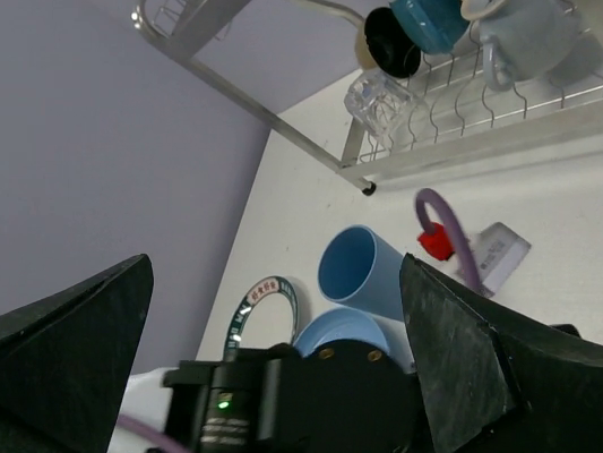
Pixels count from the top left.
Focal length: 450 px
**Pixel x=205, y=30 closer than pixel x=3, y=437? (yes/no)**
no

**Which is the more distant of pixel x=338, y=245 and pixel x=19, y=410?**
pixel x=338, y=245

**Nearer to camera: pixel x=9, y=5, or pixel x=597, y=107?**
pixel x=597, y=107

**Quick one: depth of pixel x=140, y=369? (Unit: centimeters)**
87.7 cm

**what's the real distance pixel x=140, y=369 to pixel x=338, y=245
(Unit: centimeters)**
57.8 cm

